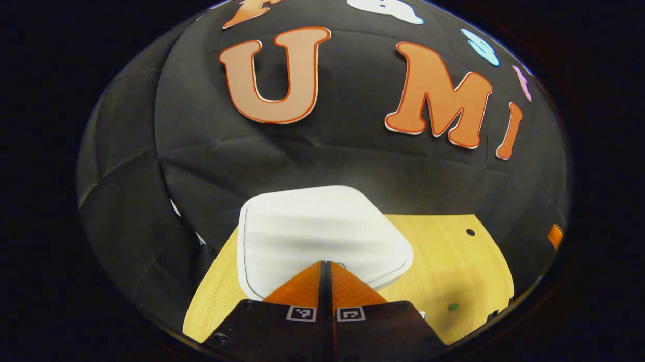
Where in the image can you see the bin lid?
(319, 234)

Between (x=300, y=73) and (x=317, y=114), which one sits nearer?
(x=300, y=73)

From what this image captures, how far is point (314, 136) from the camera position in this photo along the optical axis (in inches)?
17.62

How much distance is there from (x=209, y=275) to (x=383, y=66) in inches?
32.78

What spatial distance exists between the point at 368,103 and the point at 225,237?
3.103 feet

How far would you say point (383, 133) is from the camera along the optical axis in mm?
418

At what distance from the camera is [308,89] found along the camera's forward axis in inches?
13.58

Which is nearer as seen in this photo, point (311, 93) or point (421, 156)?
point (311, 93)

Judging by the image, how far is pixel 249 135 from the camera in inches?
18.22

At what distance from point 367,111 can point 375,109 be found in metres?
0.02

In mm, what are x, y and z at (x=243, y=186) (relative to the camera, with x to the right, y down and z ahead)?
(-304, 22, 592)

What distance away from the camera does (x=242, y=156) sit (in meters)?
0.51

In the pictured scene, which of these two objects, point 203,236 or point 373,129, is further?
point 203,236

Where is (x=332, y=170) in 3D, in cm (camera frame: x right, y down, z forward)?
(3.0, -3.8, 52.5)

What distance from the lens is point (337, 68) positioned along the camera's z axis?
316 millimetres

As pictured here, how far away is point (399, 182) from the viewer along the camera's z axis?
535mm

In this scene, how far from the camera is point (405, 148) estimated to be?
442mm

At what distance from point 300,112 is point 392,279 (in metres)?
0.43
